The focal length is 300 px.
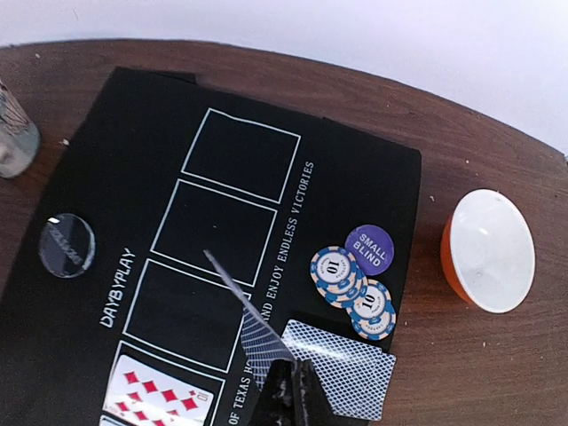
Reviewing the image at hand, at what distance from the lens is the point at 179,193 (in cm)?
26.0

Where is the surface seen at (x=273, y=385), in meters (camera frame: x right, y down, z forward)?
(-0.004, 0.048, 0.073)

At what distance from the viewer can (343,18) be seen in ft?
0.95

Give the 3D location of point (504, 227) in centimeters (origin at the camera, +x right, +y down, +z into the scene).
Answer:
(22.3, 1.7, 25.5)

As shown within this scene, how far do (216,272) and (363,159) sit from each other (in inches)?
6.96

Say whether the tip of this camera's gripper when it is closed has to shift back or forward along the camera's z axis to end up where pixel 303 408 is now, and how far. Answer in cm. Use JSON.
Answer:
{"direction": "back", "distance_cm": 2.9}

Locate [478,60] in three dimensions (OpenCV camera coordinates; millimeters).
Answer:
(241, -189, 295)

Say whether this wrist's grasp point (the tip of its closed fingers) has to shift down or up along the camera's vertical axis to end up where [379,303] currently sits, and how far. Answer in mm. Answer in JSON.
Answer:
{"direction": "down", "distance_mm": 24}

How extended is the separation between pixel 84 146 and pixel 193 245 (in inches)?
6.34

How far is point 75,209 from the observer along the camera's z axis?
0.24m

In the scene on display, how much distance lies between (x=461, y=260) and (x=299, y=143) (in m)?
0.20

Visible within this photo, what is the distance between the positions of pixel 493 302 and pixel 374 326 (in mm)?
115

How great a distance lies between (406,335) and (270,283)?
0.14m

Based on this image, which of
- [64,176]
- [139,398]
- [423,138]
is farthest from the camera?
[423,138]

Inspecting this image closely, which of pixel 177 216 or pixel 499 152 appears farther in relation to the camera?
pixel 499 152

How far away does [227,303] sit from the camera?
0.782 ft

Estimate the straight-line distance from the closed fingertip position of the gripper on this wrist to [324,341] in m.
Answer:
0.15

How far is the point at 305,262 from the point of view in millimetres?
258

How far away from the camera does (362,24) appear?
0.29 meters

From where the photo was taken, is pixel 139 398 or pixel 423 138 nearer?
pixel 139 398

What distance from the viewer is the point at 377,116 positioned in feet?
1.08

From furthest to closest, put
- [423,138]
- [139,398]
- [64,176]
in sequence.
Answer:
[423,138] → [64,176] → [139,398]

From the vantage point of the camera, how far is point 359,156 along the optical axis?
29.3 centimetres

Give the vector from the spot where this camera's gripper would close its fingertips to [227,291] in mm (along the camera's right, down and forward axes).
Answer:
(-52, 12, 150)

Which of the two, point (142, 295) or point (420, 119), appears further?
point (420, 119)

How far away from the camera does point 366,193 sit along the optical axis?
0.929 feet

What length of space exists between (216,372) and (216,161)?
0.19 meters
